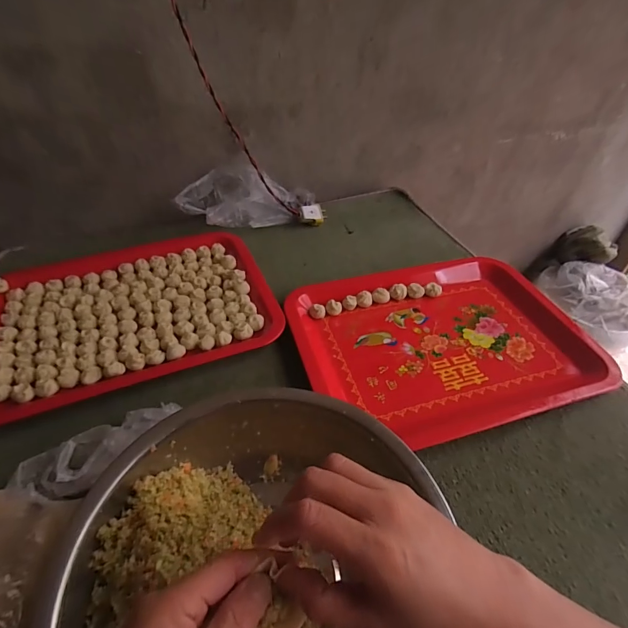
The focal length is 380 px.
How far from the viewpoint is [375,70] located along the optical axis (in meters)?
0.671

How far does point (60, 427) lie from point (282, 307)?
28.7cm

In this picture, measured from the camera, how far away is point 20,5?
1.518 feet

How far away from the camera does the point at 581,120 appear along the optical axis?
35.60 inches

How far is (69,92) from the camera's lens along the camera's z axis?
537mm

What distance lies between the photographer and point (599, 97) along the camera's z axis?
0.888m

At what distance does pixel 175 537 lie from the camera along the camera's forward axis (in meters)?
0.280

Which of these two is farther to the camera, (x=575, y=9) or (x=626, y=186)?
(x=626, y=186)

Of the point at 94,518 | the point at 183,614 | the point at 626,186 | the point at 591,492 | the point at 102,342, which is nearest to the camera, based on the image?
the point at 183,614

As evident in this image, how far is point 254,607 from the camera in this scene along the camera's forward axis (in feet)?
0.670

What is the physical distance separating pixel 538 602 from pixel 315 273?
0.480 meters

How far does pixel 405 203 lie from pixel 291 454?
1.923 feet

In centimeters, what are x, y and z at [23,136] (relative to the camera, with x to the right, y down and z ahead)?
(-41.6, -25.4, 54.3)

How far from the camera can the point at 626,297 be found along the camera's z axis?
1.055m

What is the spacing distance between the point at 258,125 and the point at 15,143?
14.12 inches

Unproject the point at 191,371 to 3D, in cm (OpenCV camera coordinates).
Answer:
(-14.8, 7.0, 46.0)

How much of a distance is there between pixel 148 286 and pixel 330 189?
1.367 feet

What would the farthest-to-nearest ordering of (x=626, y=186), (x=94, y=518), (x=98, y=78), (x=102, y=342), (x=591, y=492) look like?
(x=626, y=186) > (x=98, y=78) > (x=102, y=342) > (x=591, y=492) > (x=94, y=518)

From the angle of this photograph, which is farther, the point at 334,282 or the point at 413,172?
the point at 413,172

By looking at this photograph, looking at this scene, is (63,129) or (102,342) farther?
(63,129)

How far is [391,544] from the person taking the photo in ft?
0.631

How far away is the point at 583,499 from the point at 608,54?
0.952 meters

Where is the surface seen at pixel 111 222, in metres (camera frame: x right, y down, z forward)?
(-0.352, -0.159, 0.660)
